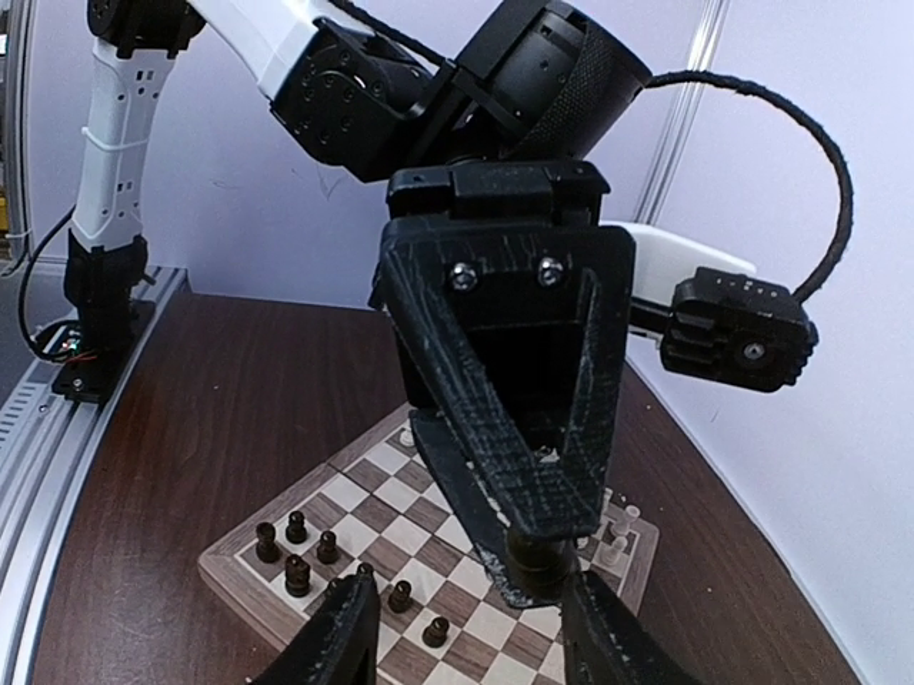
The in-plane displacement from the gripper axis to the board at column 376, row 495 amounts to 7 centimeters to the left and 18 centimeters down.
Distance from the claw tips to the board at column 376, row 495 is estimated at 30 centimeters.
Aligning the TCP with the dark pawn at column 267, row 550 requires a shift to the left.
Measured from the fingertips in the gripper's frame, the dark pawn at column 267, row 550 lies 14 centimeters to the left, 16 centimeters down and 15 centimeters forward.
